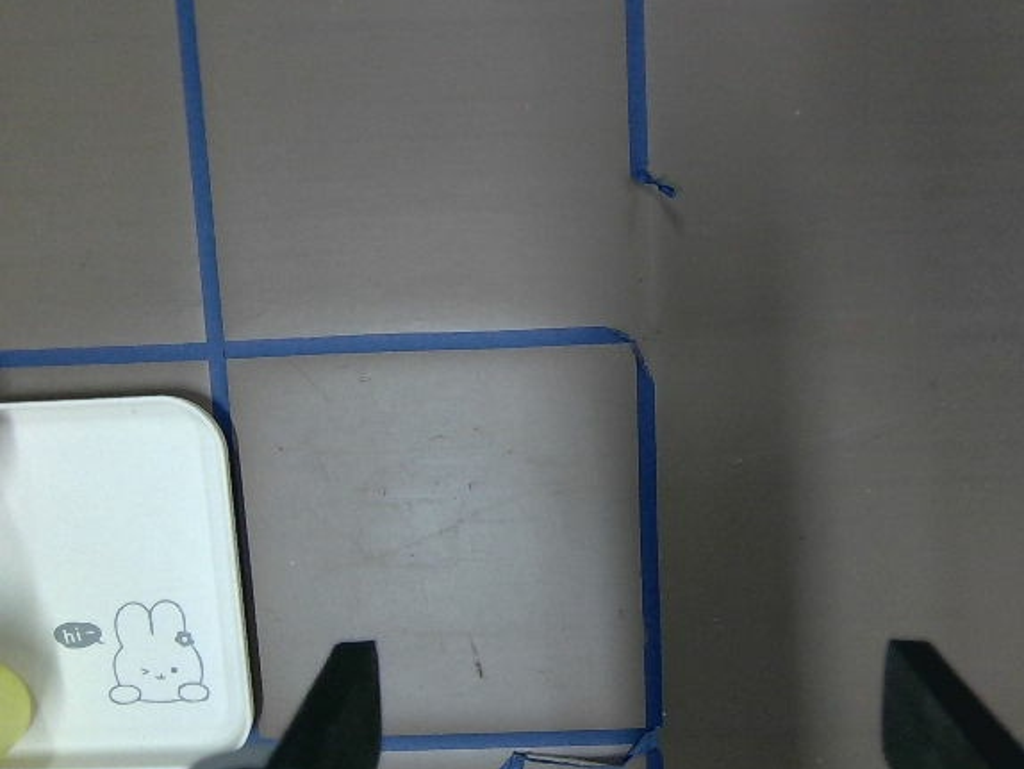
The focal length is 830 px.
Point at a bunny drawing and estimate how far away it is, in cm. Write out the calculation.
Pixel: (156, 659)
Edges: (156, 604), (159, 702)
Span in the image = √((159 - 156)² + (702 - 604)²) = 98 px
True span ≈ 6.1 cm
Depth = focal length × true span / span in the image = 830 × 6.1 / 98 = 51.7 cm
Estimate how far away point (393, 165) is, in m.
0.451
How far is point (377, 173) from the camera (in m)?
0.452
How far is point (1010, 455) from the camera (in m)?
0.468
